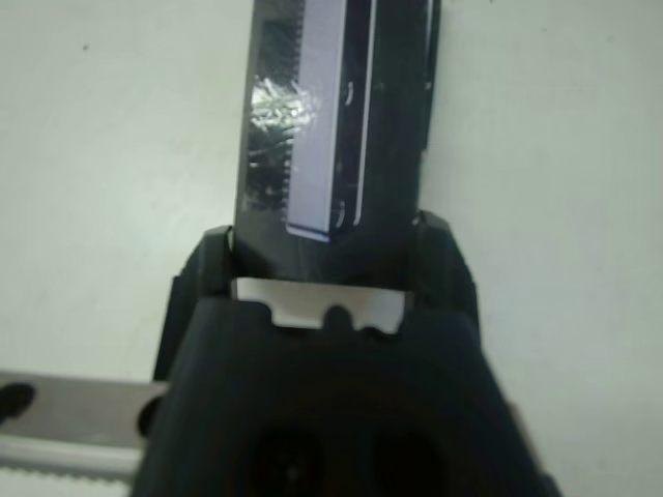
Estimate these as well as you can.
Does the point at (34, 479) or the point at (134, 149) sit farther from the camera?
[a] the point at (34, 479) [b] the point at (134, 149)
-> b
Depth-wise, how much farther is the point at (77, 218) than the point at (276, 107)?
[a] 6 cm [b] 3 cm [c] 25 cm [d] 13 cm
-> b
How far off is the point at (89, 167) from whoever took this picture?
[a] 3 cm [b] 14 cm [c] 5 cm [d] 8 cm
-> b
Would you say the point at (536, 372) is behind the point at (568, 165), depth-wise, from the camera's view?
[a] Yes [b] No
-> b
Checking: how far is the point at (134, 149) from the point at (77, 218)?
[a] 6 cm [b] 3 cm [c] 4 cm [d] 2 cm
-> c
Roughly how far is the point at (276, 107) from the point at (568, 165) in the actual scene?
[a] 27 cm [b] 13 cm
-> b
